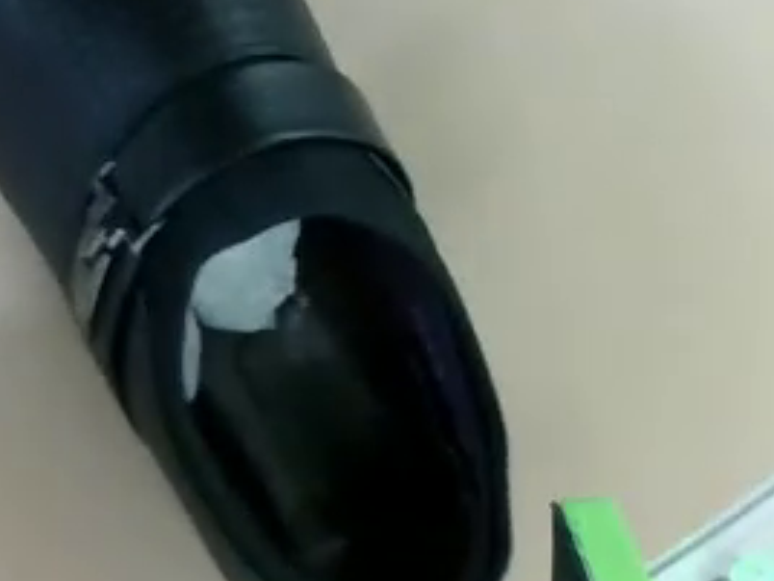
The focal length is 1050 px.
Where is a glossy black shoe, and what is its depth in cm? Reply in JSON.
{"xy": [200, 177], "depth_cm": 21.4}
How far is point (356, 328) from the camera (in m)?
0.223
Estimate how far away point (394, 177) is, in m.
0.231
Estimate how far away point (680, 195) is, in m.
0.341
